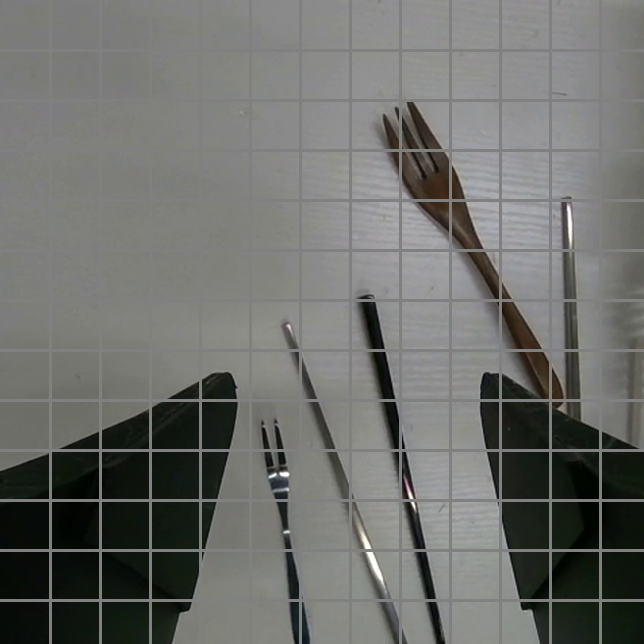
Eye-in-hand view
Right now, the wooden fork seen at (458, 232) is 5.1 inches from the gripper tips.
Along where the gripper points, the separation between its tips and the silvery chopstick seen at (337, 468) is 1.0 inches.
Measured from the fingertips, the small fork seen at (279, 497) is 4.9 inches away.
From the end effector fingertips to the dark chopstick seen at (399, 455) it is 4.7 inches.
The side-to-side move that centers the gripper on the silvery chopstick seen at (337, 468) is 0.5 inches to the left.
